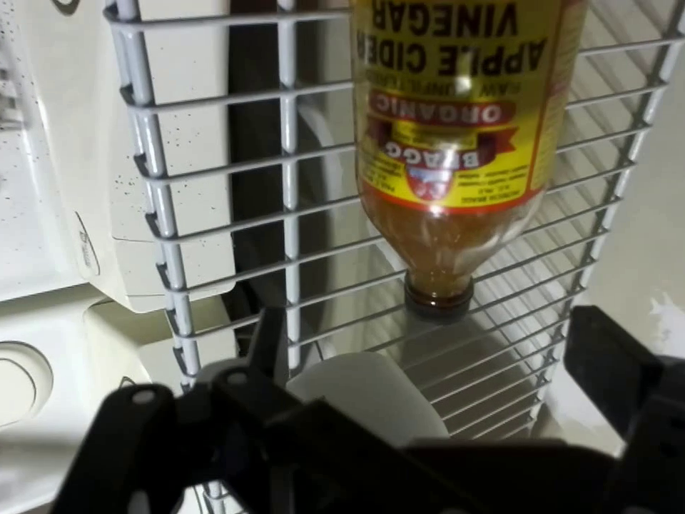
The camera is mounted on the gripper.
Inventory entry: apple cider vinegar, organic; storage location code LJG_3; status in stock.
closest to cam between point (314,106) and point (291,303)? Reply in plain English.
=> Closer: point (291,303)
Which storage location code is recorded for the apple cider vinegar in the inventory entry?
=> Location code LJG_3
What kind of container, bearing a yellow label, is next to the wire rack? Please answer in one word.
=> Bottle
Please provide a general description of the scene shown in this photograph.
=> The photograph shows a bottle of Bragg organic apple cider vinegar with a yellow label, appearing upside down in the view beside a pale wire rack. Black gripper parts extend across the lower portion of the image. Cream and white surfaces, some of them speckled, are visible on the left beyond the wires.
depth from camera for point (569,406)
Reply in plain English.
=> Estimated at 19.2 inches.
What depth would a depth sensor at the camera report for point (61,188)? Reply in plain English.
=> Close to 17.8 inches.
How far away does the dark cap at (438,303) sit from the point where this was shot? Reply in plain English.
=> Around 8.6 inches.
